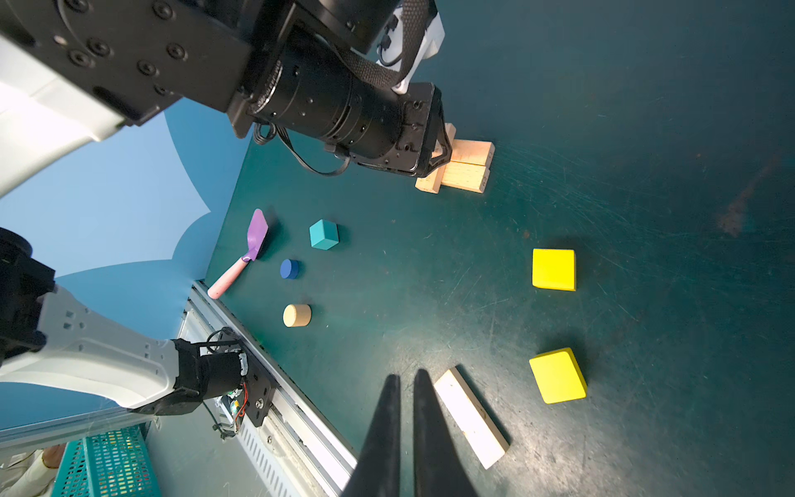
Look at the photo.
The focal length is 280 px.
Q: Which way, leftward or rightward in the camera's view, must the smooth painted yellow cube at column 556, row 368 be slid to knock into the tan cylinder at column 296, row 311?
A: leftward
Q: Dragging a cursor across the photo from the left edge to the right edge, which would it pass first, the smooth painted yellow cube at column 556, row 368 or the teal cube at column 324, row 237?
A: the teal cube
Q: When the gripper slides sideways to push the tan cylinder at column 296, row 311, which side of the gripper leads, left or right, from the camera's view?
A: left
